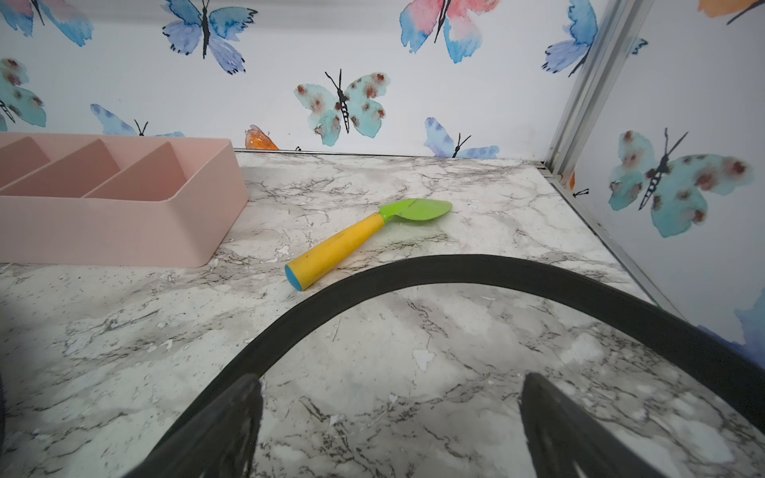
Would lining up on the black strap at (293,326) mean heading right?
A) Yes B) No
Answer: B)
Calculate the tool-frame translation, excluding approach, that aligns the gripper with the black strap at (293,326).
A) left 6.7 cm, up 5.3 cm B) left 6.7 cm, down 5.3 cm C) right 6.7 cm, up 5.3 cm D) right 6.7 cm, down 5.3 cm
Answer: B)
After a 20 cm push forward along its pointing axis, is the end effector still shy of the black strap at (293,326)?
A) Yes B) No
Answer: B)
